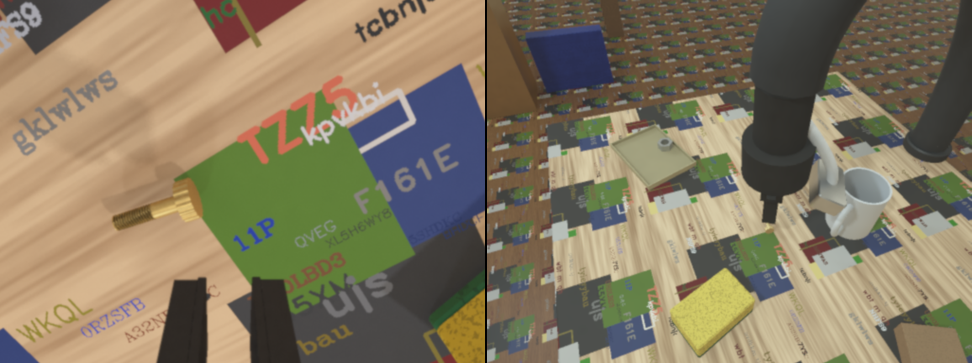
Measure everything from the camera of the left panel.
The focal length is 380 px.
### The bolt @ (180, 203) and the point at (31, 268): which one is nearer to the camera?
The bolt @ (180, 203).

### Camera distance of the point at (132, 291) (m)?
0.153 metres from the camera.

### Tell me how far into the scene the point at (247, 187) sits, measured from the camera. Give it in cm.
I'd say 13.7 centimetres.

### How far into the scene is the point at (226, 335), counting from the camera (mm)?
It's 160 millimetres away.

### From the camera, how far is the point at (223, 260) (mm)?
It's roughly 148 millimetres from the lens.

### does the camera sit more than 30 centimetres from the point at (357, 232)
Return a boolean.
False

